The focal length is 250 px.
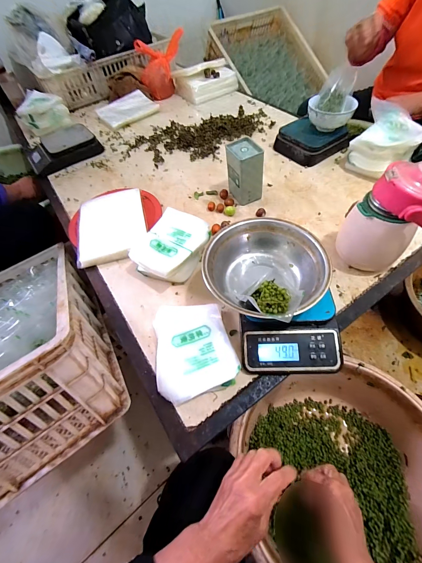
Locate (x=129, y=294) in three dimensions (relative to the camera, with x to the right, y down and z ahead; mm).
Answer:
(-165, 27, 507)

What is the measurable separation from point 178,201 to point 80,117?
71.3cm

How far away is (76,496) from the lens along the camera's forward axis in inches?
26.92

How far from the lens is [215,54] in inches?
47.70

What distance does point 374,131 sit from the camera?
611 mm

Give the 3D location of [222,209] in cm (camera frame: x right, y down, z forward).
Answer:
(2.8, -17.6, 61.2)

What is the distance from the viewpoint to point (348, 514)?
13.09 inches

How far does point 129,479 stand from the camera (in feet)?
2.268

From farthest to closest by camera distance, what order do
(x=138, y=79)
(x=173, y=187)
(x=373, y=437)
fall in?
(x=138, y=79) > (x=173, y=187) > (x=373, y=437)

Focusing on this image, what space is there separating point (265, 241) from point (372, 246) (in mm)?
178

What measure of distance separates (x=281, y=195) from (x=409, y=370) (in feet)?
2.277

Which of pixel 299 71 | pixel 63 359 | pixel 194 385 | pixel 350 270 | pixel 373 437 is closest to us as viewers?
pixel 63 359

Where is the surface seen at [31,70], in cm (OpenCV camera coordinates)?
(-72.4, -84.6, 101.3)

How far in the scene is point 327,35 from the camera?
1233mm

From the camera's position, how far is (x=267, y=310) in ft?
1.108

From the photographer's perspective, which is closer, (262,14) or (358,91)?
(358,91)

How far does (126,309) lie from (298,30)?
5.398 ft

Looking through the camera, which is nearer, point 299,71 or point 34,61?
point 34,61

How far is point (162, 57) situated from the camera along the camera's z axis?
0.996m

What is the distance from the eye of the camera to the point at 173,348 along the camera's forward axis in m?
0.407

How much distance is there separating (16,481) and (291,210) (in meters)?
0.683

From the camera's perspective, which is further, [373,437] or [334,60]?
[334,60]

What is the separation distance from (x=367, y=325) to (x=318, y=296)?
687 millimetres
